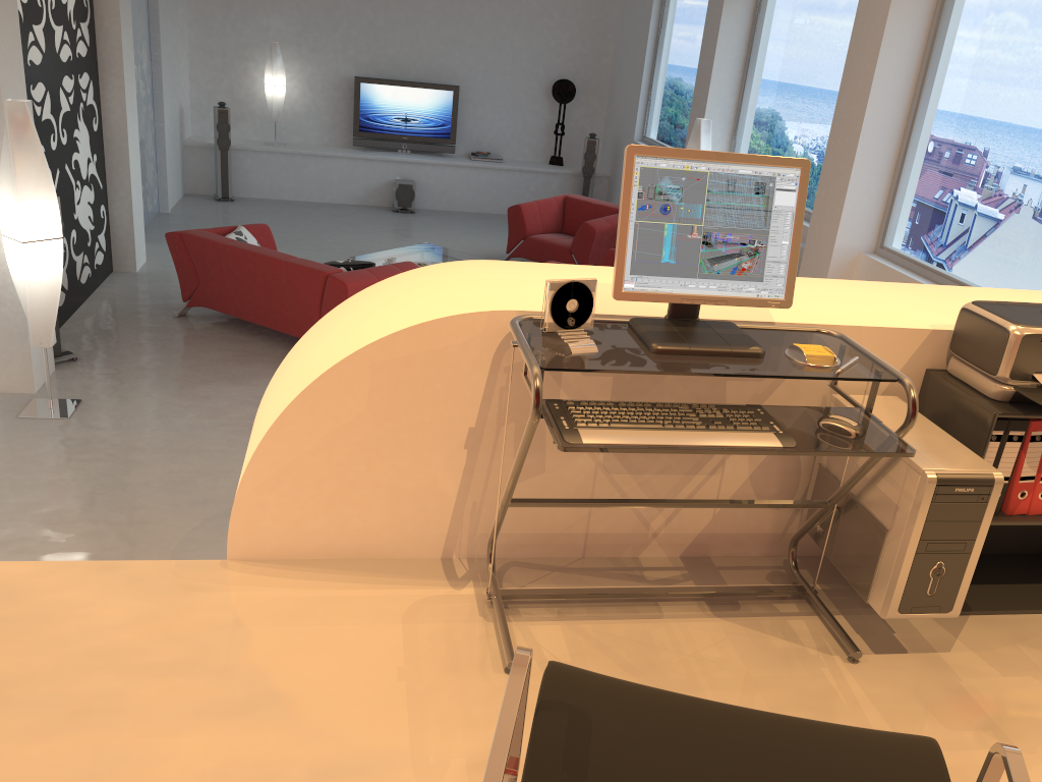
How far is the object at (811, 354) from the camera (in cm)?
219.2
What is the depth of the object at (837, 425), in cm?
206.4
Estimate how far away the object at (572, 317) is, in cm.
210.1
